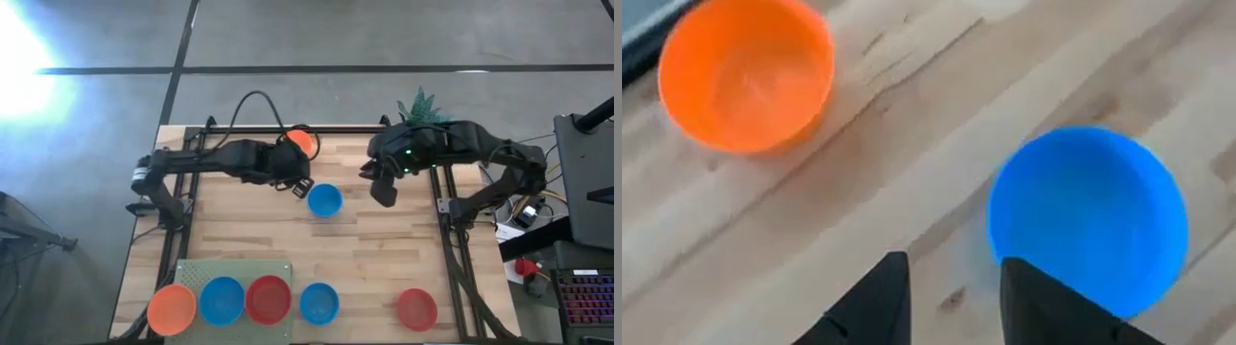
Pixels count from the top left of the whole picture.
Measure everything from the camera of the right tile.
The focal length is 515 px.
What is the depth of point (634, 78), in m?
0.387
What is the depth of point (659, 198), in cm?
36.8
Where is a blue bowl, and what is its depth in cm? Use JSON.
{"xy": [1089, 216], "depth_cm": 35.4}
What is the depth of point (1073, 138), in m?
0.332
